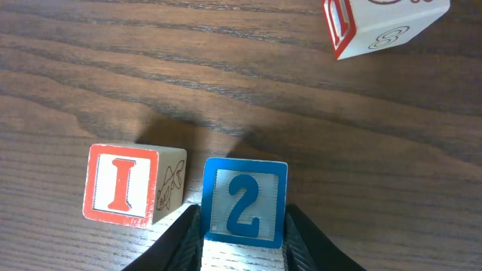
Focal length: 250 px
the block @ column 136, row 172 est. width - 40 mm.
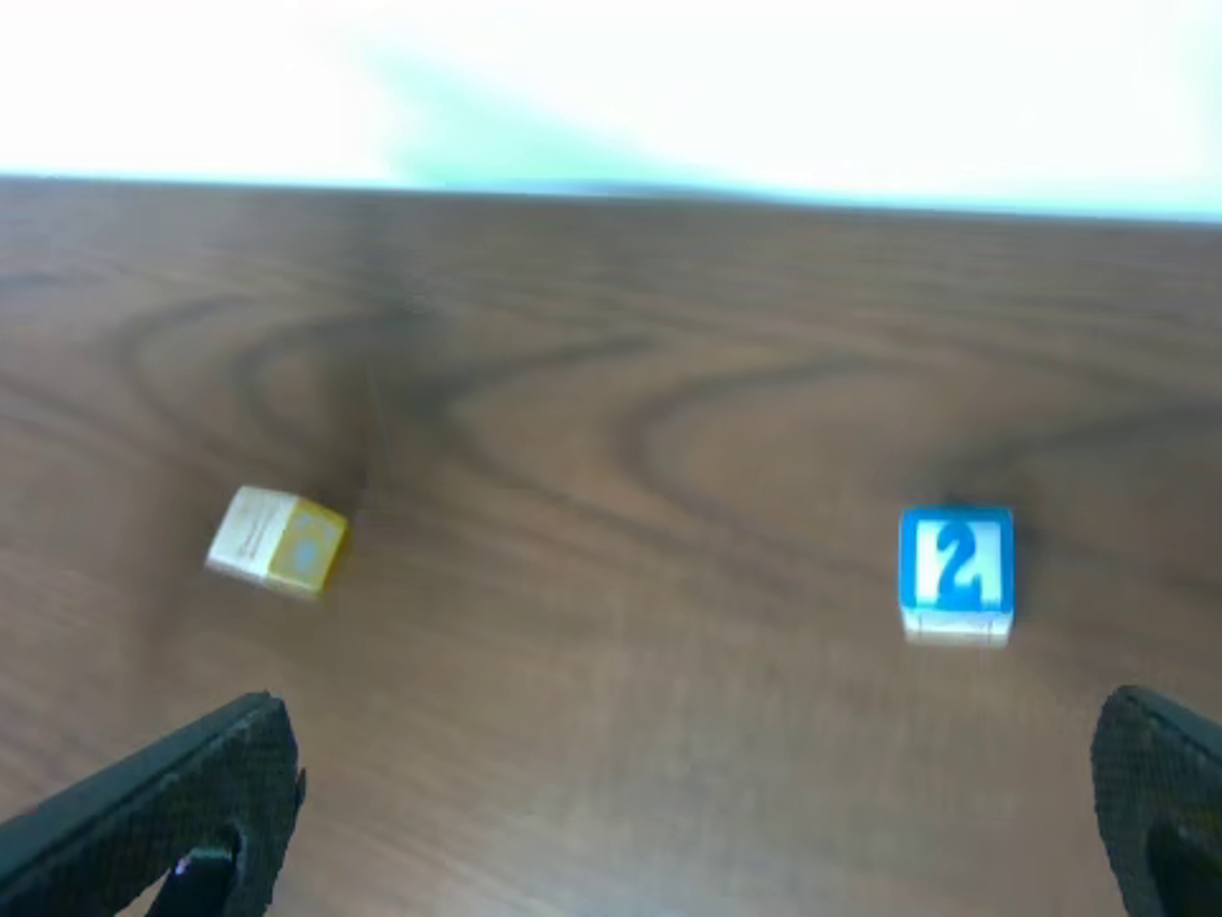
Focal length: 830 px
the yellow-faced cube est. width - 42 mm.
